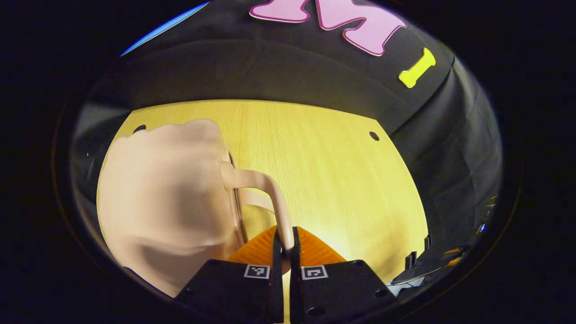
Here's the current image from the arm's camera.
- the spot at pixel (298, 205) observed depth: 10 inches.
- distance from camera to the spot at pixel (263, 73): 11 inches.
- farther target (the spot at pixel (314, 254), the spot at pixel (290, 79)): The spot at pixel (290, 79).
